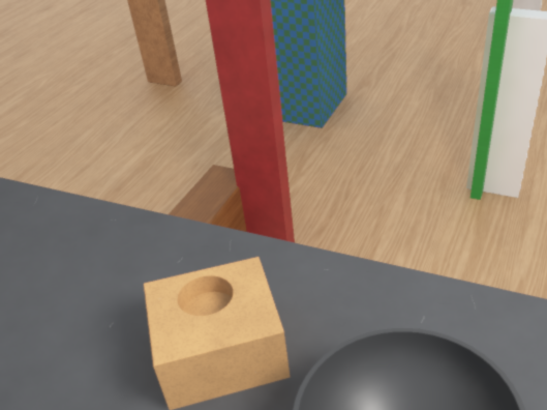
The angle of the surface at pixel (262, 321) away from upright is 90 deg.
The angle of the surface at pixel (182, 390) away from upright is 0 deg.
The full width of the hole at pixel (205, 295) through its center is 3.5 cm.
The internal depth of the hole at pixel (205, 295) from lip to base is 1.5 cm.
